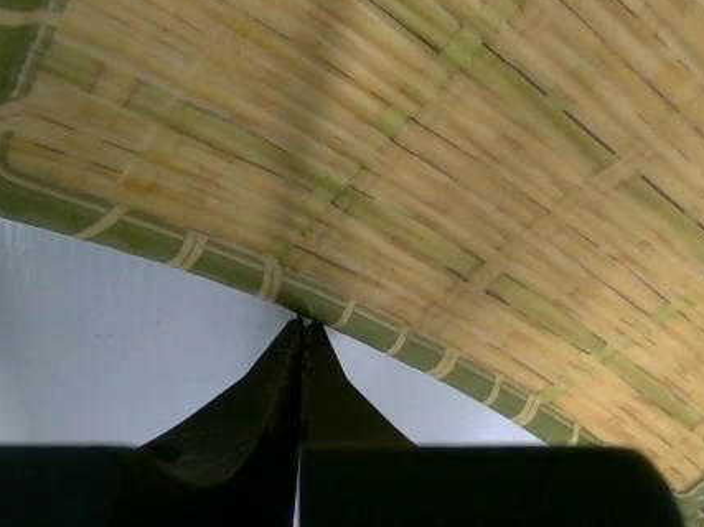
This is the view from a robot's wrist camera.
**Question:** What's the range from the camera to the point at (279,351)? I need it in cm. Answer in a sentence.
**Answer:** Looking through the camera, the point at (279,351) is about 12.1 centimeters away.

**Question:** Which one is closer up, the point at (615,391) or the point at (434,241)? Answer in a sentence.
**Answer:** The point at (615,391) and the point at (434,241) differ in depth, and the closer of them is the point at (434,241).

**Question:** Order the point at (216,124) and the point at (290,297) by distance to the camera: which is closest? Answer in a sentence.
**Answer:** The point at (216,124) and the point at (290,297) differ in depth, and the closer of them is the point at (216,124).

